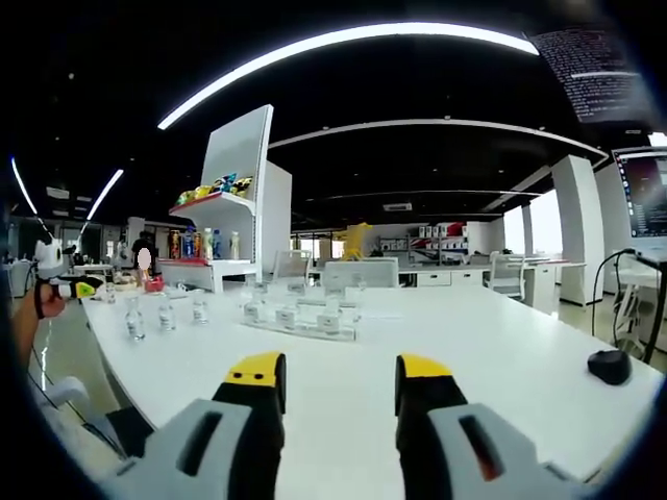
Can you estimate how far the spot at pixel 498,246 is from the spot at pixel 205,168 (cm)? 673.5 cm
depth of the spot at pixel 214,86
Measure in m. 1.397 m
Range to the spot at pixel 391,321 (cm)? 57.8 cm
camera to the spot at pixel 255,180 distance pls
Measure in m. 1.319 m
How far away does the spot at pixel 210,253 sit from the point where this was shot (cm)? 106.2 cm
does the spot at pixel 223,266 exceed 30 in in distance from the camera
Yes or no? yes
